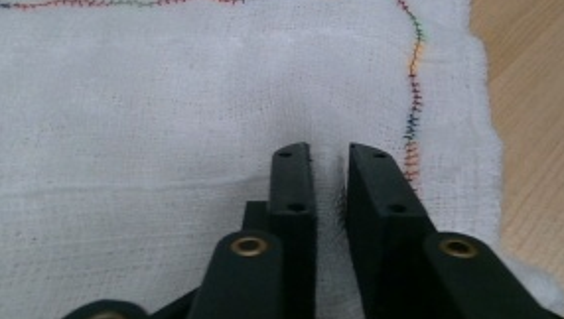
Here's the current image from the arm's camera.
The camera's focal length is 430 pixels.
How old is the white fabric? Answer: Can't tell from the photo.
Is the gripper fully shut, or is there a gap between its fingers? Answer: It is slightly open, with a narrow gap between its fingers.
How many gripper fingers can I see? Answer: Two.
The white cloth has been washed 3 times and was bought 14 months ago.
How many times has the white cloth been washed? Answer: 3 times.
please estimate depth for the cloth at (115,97)
(Unit: mm) Roughly is fine. Return JSON. Answer: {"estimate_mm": 114}
